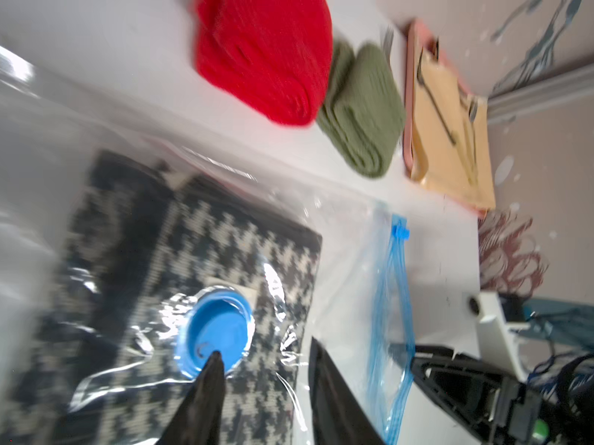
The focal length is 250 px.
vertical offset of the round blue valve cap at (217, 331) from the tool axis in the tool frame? 4.3 centimetres down.
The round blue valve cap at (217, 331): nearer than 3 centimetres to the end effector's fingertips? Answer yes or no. No.
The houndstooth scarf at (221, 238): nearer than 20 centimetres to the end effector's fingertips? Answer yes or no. Yes.
